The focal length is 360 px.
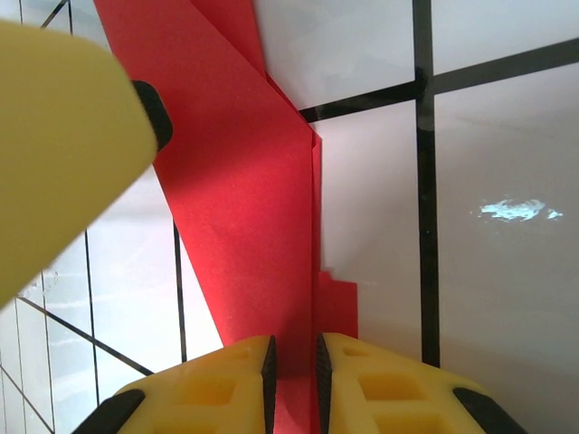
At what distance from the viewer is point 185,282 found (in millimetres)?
140

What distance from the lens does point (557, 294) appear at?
0.06m

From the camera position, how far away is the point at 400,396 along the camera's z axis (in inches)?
2.73

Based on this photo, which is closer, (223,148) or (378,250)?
(378,250)

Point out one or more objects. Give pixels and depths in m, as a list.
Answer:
- folded paper [244,199]: 0.103 m

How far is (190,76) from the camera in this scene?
0.11 metres

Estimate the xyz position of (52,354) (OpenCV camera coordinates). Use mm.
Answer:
(-181, 103, 272)

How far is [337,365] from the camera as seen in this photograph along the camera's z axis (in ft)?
0.23

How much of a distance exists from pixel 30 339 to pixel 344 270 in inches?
13.62

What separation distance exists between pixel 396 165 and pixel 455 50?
2.5 centimetres

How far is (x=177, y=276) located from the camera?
14.3cm

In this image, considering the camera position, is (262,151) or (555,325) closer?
(555,325)

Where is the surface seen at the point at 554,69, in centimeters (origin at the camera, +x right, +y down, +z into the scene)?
(4.5, -2.6, 6.0)

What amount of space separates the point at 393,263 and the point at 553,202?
3.3 centimetres

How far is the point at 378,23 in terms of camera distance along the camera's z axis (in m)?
0.08

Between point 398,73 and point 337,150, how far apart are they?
2.2 cm

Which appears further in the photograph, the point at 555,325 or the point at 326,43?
the point at 326,43

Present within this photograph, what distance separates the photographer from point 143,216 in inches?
6.29
